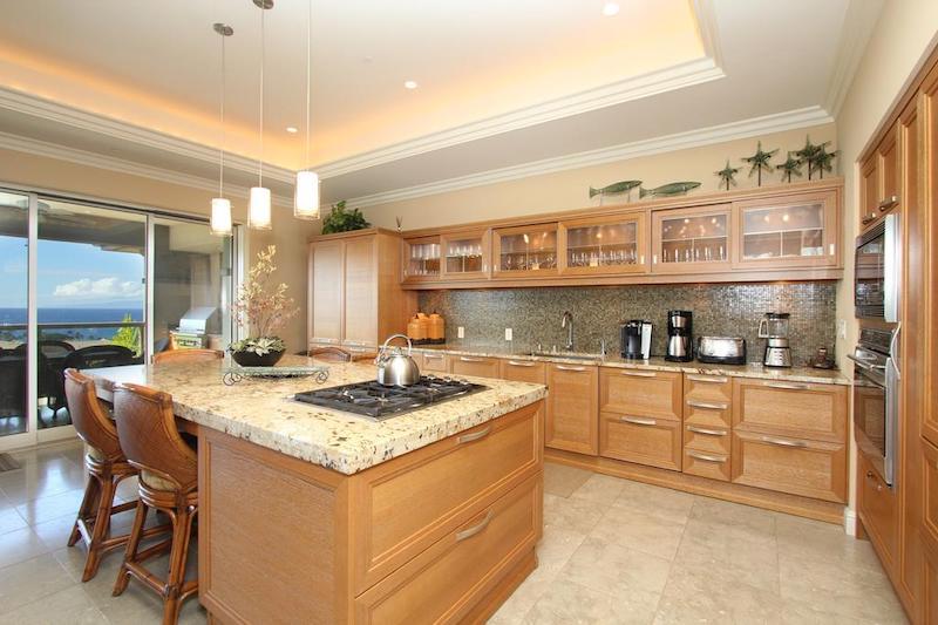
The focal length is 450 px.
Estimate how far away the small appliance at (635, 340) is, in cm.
354.3
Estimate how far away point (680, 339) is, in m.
3.373
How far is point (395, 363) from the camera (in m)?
1.989
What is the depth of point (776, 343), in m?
3.100
